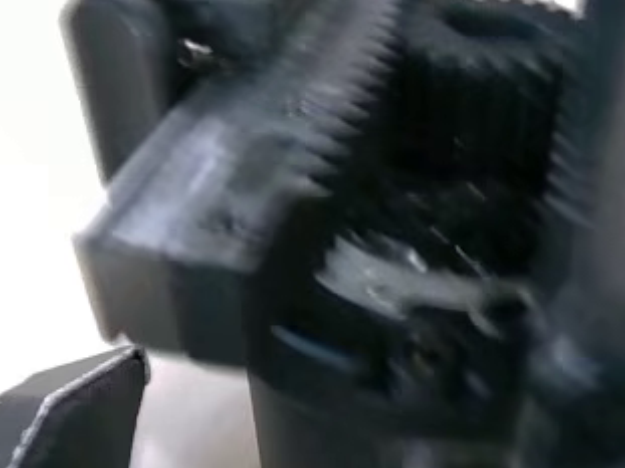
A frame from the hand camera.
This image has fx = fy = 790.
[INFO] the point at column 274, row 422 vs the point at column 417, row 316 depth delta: 2.2 cm.
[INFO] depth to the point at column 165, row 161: 6.5 cm.
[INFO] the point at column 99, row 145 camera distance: 7.7 cm.
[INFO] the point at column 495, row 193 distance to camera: 7.8 cm.
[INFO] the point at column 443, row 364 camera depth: 6.3 cm.
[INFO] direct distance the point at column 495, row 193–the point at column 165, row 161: 3.2 cm.
